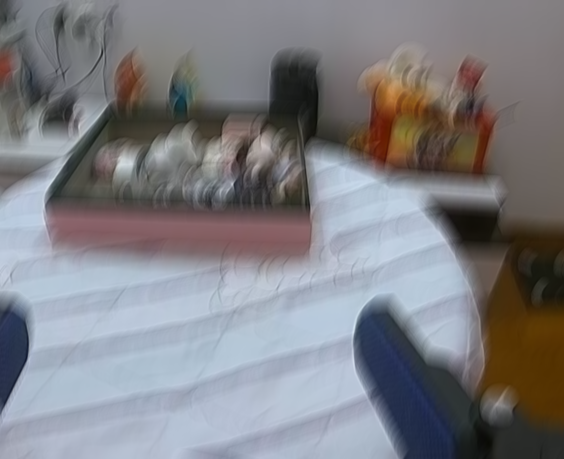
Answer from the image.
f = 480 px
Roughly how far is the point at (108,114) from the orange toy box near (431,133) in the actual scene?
0.868 meters

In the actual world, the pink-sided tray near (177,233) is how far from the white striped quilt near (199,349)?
0.142 meters

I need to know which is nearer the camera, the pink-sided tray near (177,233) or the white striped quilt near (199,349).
the white striped quilt

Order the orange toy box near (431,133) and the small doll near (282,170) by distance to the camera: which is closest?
the small doll

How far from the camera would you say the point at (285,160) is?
0.574 meters

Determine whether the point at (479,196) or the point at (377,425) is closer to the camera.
the point at (377,425)

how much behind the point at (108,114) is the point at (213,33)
0.688 meters

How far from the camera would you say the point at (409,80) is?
1.146 meters

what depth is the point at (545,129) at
1.437 meters

